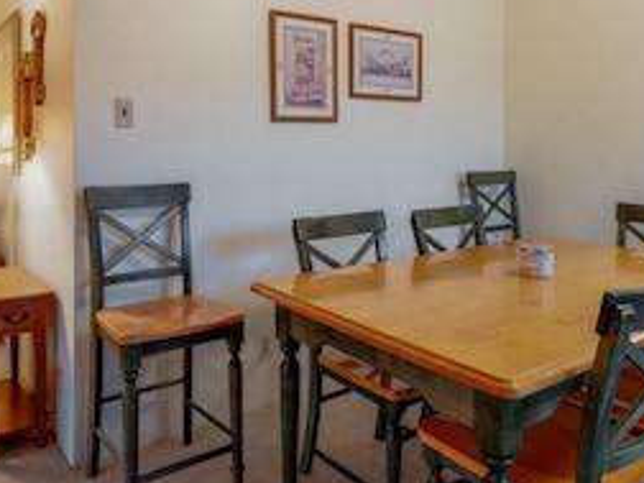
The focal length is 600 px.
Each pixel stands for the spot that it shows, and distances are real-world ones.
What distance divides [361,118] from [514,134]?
122cm

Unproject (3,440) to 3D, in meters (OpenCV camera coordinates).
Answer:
(-1.33, 0.80, 2.57)

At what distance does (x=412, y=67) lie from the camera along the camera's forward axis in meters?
3.21

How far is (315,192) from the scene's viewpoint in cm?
290

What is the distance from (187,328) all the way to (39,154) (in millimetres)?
1296

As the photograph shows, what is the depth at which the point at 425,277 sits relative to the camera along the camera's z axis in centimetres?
207

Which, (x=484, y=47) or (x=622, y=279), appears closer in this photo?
(x=622, y=279)

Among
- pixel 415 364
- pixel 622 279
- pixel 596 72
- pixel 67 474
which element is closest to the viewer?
pixel 415 364

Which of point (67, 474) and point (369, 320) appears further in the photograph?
point (67, 474)

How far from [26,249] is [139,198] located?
1054 mm

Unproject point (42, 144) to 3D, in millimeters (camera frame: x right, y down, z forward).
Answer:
(-1278, -460, 2666)

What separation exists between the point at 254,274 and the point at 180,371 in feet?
1.70

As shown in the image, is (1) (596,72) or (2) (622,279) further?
(1) (596,72)

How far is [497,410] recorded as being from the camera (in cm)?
125

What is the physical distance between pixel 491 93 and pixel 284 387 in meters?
2.53

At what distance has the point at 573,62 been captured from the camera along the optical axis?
3.40 metres

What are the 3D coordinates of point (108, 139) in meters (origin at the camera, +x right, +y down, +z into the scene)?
(-0.84, -0.41, 2.29)

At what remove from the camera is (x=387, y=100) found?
10.3 feet

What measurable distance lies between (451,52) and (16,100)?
2362mm

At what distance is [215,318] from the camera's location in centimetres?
211

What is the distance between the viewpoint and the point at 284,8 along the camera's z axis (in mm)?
2680

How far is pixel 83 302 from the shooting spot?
7.69ft

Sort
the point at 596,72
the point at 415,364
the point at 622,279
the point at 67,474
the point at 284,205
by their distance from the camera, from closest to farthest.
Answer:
the point at 415,364 → the point at 622,279 → the point at 67,474 → the point at 284,205 → the point at 596,72
